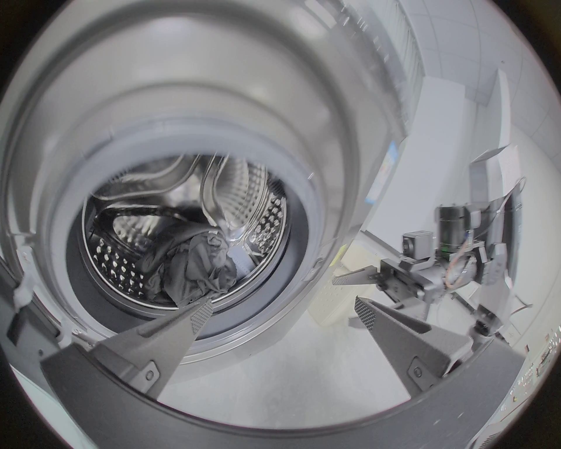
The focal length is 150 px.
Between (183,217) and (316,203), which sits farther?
(183,217)

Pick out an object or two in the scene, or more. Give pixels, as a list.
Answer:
- white wall (435, 151)

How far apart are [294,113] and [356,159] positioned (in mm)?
105

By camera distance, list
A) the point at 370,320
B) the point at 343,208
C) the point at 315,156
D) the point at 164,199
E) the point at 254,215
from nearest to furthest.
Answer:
the point at 370,320 → the point at 315,156 → the point at 343,208 → the point at 164,199 → the point at 254,215

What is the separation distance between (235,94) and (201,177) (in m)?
0.309

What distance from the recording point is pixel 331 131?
0.124 metres

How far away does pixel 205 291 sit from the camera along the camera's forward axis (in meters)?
0.277

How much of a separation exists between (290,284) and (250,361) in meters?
0.435

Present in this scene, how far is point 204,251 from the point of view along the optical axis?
29.6 centimetres

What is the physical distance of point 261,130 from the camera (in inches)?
3.62

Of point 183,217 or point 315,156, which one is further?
point 183,217

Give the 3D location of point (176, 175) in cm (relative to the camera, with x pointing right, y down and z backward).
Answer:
(-23.4, -10.9, -29.5)

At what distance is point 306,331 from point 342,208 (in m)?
0.647

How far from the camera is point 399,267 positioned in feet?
0.492

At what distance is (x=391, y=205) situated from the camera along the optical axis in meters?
2.002

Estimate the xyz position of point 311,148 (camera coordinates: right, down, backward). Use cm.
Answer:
(2.8, -6.8, -12.8)

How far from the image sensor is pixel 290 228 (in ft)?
0.806

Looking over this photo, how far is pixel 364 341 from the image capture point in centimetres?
60.8
